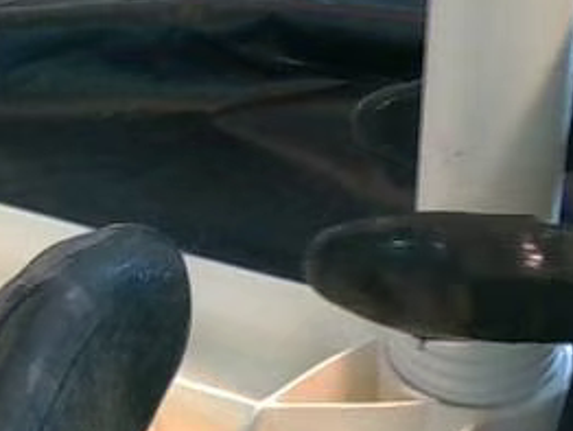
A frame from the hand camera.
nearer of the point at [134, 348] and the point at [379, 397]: The point at [134, 348]
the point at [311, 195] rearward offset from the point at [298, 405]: 0.15 metres
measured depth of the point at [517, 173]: 0.21 metres
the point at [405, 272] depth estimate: 0.18 metres
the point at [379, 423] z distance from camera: 0.21 metres
